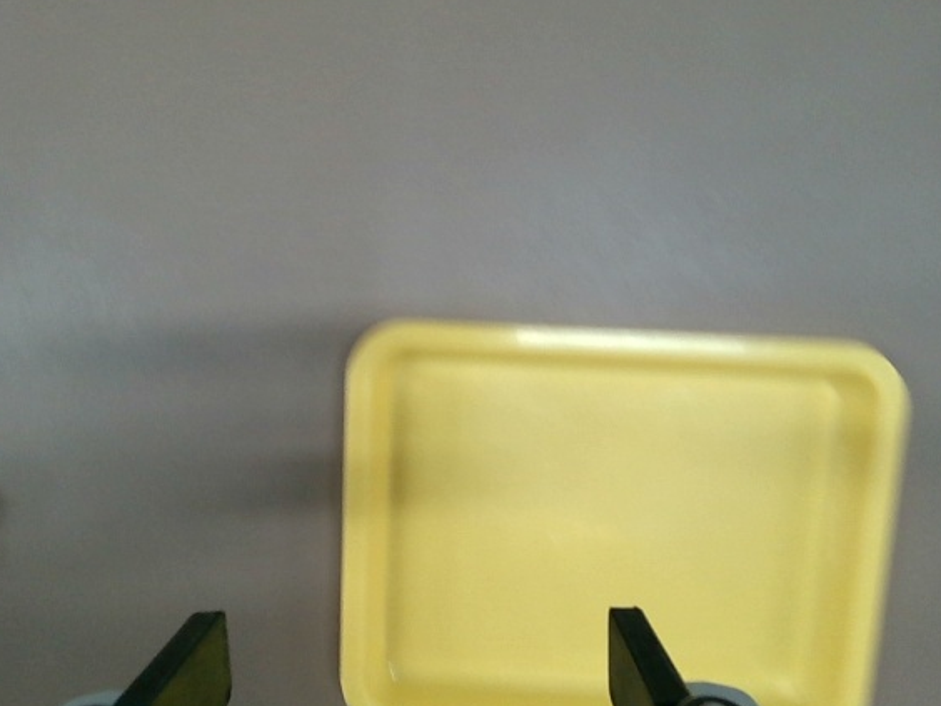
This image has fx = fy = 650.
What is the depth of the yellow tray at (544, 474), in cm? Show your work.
Actual size ≈ 33.2 cm
Edge pixels: (345, 527), (888, 554)
Apparent size = sqrt((888 - 345)^2 + (554 - 527)^2) = 544 px
Depth = focal length * actual size / apparent size = 650 * 33.2 / 544 = 39.7 cm
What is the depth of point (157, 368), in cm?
41.4
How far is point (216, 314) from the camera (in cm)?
40.9
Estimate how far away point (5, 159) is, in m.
0.400
